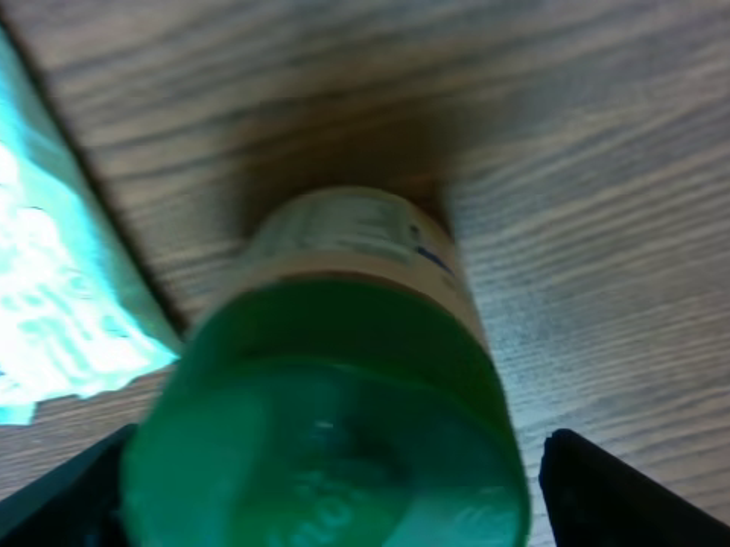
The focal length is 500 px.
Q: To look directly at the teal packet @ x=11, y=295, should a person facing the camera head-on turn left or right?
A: Right
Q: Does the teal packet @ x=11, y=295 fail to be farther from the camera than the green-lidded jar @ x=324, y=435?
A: No
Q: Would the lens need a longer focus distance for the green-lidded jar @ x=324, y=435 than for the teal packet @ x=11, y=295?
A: No
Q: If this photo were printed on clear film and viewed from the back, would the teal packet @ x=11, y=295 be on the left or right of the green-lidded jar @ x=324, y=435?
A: Right
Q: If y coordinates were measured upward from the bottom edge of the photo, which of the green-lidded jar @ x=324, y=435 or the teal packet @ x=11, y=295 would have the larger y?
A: The teal packet
